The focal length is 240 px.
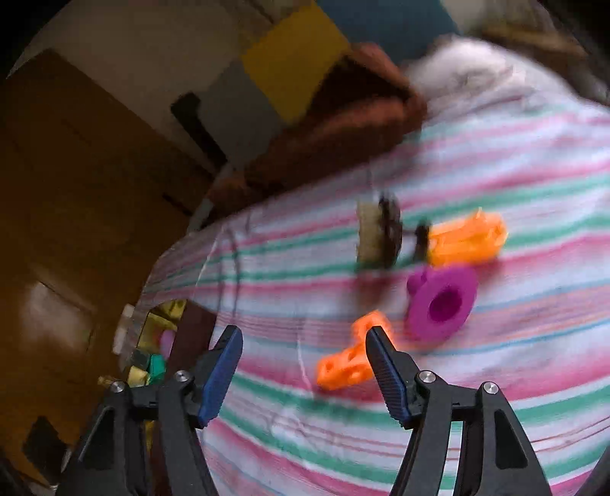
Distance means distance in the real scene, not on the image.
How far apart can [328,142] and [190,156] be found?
148.5 centimetres

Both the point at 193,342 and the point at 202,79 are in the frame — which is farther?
the point at 202,79

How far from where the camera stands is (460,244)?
142mm

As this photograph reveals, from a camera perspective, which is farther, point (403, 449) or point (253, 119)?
point (253, 119)

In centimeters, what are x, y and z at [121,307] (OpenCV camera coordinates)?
(-93.0, 20.8, 91.8)

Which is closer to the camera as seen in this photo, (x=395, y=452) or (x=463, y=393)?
(x=463, y=393)

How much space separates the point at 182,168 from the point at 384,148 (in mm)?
1475

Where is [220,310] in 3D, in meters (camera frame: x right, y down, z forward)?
(-0.119, 0.063, 0.320)

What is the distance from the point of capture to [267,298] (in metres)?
0.276

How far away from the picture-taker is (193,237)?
0.651 m

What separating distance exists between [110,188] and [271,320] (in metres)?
1.327

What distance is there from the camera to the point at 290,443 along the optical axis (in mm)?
161

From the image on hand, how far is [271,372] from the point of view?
0.711ft

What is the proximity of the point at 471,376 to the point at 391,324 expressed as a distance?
3.01 inches

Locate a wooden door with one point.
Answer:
(76, 229)

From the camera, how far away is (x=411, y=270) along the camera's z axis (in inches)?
7.20

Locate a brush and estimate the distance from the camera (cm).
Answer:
(381, 236), 16.5 cm

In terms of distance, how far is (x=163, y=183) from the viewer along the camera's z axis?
1203mm

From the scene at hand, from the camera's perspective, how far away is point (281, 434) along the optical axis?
0.559ft
